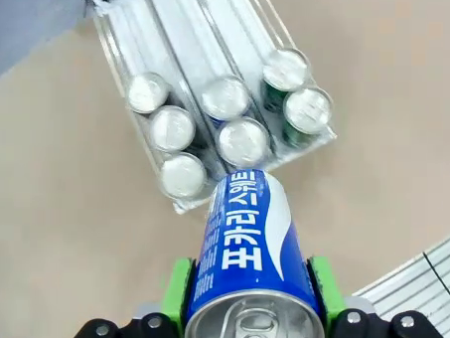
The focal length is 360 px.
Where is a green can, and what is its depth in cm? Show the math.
Pixel: (308, 105)
Opposite edges: (284, 117), (330, 117)
Apparent size = 330 - 284 = 46 px
Physical size ≈ 4.9 cm
Depth = focal length * physical size / apparent size = 360 * 4.9 / 46 = 38.3 cm
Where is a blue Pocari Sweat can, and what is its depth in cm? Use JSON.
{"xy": [255, 334], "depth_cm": 11.1}
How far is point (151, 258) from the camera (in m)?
0.494
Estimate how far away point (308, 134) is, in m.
0.376
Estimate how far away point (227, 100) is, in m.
0.372
